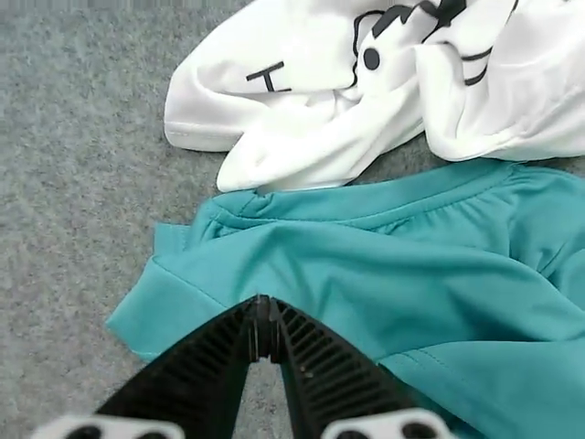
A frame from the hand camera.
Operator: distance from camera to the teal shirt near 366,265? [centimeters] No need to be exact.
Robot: 20 centimeters
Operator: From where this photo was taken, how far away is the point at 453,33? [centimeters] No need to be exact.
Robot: 19 centimeters
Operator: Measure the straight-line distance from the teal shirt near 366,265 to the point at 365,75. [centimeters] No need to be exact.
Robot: 9 centimeters
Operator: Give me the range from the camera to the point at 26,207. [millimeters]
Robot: 215 millimeters
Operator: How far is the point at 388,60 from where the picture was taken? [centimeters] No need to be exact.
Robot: 20 centimeters
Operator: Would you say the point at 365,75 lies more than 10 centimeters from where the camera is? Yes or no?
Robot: Yes
